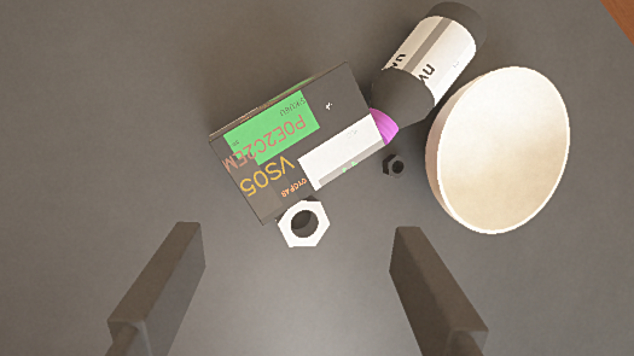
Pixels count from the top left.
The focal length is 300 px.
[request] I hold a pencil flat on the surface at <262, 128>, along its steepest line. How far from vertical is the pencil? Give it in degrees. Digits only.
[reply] 90
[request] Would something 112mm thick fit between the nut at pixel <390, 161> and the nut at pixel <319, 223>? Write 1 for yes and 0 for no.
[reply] 0
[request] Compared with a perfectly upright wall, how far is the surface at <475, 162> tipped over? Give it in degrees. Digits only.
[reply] 90
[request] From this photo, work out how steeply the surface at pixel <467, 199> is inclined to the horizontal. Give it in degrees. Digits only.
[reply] 40
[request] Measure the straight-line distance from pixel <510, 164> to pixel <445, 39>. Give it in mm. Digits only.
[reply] 164
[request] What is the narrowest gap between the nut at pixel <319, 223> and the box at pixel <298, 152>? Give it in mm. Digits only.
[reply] 14
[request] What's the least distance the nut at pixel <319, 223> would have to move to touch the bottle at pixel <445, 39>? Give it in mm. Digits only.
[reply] 70
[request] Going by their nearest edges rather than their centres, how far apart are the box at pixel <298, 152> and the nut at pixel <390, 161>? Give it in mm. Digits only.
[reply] 43
